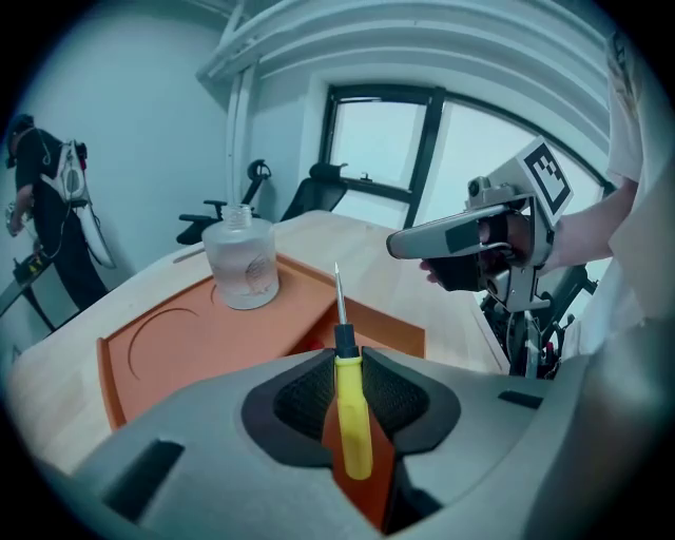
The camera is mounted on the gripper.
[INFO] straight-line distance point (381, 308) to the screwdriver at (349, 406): 19.9 cm.
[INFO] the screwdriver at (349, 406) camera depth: 8.5 cm.
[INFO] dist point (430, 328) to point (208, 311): 31.3 cm.
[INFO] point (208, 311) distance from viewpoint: 12.7 cm.
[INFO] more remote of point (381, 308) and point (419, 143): Point (419, 143).
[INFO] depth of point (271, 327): 13.2 cm.
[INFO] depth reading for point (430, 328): 24.5 cm.
